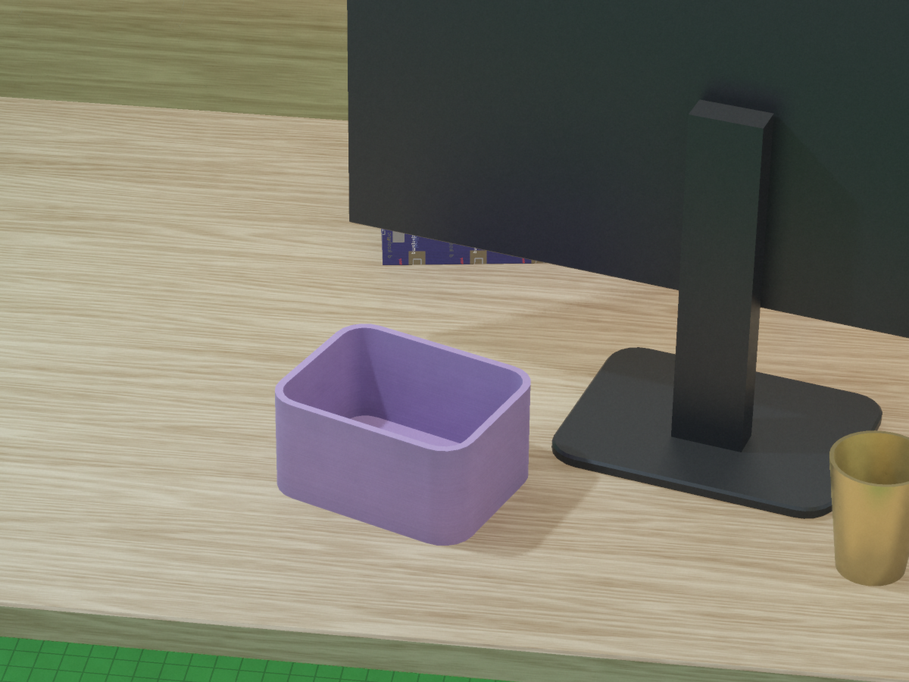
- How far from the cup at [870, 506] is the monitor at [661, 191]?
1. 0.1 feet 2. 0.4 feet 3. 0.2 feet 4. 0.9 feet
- 4
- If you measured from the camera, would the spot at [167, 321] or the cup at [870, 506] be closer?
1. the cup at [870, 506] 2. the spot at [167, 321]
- 1
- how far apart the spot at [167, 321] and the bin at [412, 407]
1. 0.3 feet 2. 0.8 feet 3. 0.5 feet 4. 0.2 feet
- 2
